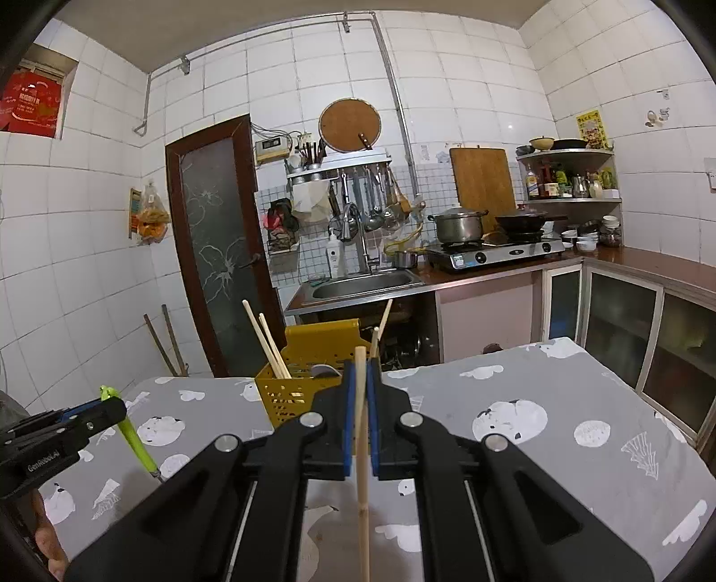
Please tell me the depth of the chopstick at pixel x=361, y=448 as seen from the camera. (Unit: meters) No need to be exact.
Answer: 0.11m
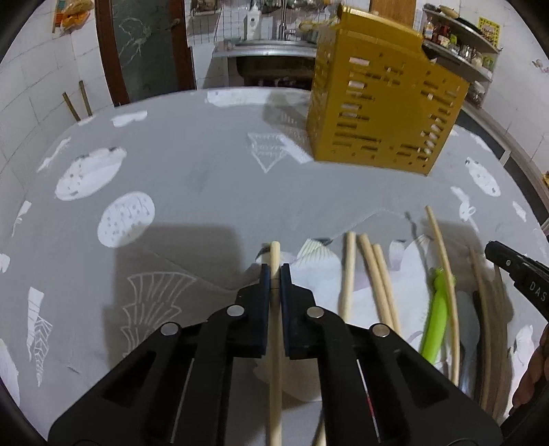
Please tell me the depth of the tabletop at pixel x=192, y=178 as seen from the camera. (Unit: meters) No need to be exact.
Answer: 0.18m
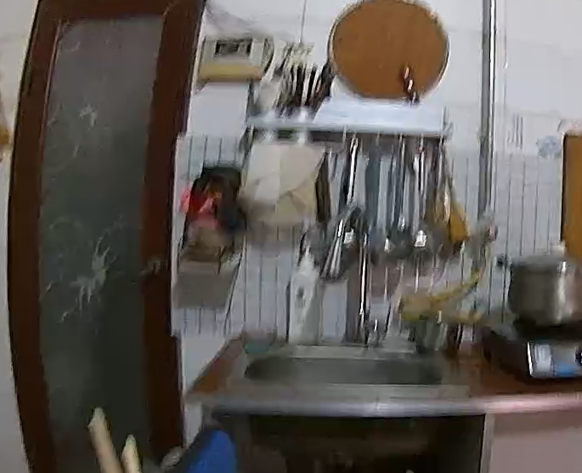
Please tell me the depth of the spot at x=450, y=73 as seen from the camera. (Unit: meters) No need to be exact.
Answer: 1.53m
